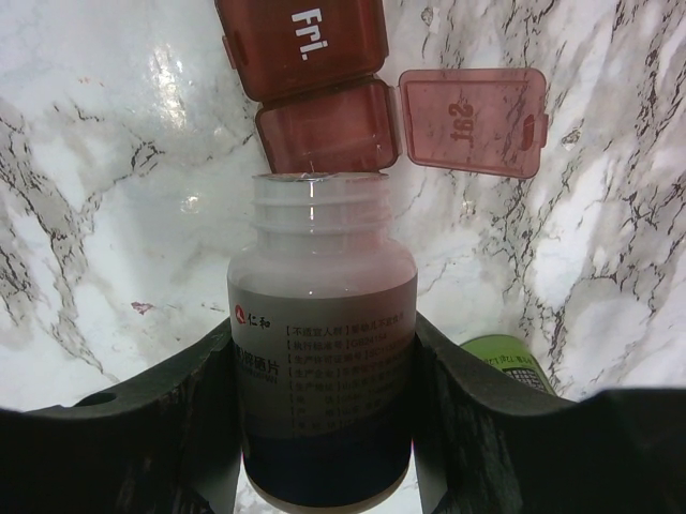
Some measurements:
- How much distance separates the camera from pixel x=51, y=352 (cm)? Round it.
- roughly 19 centimeters
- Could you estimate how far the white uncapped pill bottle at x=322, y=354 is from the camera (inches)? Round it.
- roughly 4 inches
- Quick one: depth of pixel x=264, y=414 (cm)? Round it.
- roughly 10 centimeters
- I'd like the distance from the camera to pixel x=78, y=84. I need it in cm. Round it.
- roughly 13 centimeters
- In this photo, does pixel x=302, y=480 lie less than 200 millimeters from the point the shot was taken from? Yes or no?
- yes
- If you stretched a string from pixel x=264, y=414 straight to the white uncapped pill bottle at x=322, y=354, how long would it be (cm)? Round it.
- roughly 2 centimeters
